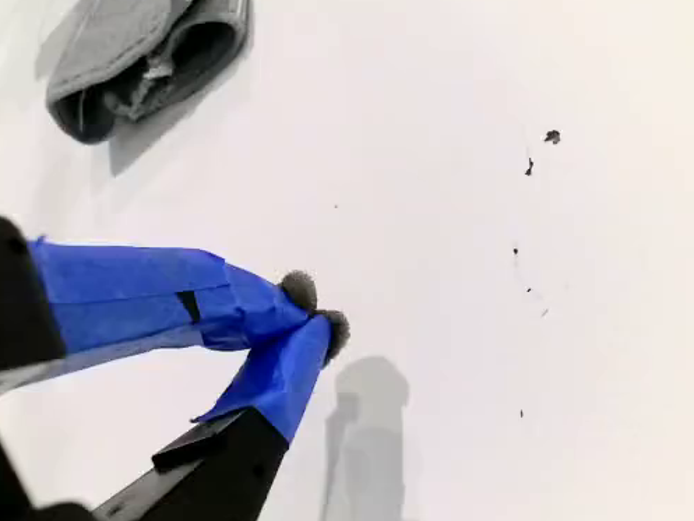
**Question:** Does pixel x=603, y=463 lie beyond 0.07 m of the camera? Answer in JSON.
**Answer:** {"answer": true}

